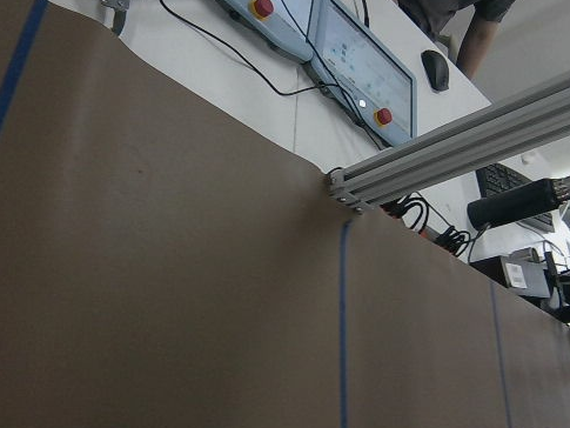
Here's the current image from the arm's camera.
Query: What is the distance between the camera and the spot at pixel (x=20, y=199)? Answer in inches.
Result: 15.6 in
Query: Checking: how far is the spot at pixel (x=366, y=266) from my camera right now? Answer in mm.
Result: 634 mm
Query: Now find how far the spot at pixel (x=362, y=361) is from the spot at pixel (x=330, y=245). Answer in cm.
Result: 12.8 cm
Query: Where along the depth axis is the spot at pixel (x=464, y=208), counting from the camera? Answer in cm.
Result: 105.7 cm
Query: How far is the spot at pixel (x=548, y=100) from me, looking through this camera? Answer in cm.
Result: 50.8 cm
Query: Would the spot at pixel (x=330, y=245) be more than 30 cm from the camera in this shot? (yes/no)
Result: yes
